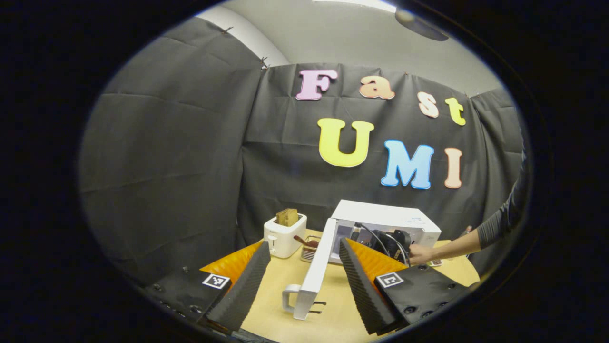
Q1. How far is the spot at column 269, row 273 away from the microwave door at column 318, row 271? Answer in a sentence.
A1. The spot at column 269, row 273 and the microwave door at column 318, row 271 sit about 35.4 cm from each other.

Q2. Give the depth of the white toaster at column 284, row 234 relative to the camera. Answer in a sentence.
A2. Looking through the camera, the white toaster at column 284, row 234 is about 54.5 cm away.

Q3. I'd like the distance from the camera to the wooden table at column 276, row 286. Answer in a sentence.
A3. The distance between the lens and the wooden table at column 276, row 286 is 39.0 cm.

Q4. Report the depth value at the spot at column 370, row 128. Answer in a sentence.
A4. The camera depth at the spot at column 370, row 128 is 88.0 cm.

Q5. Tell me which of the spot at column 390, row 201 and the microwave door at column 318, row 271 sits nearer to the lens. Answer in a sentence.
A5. Between the spot at column 390, row 201 and the microwave door at column 318, row 271, the one closer to the camera is the microwave door at column 318, row 271.

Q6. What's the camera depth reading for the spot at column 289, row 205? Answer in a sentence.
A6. Looking through the camera, the spot at column 289, row 205 is about 95.7 cm away.

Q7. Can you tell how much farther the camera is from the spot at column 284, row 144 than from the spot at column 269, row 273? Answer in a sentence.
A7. The distance from the camera to the spot at column 284, row 144 exceeds that to the spot at column 269, row 273 by 50.2 cm.

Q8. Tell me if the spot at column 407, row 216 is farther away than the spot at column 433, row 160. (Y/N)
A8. N

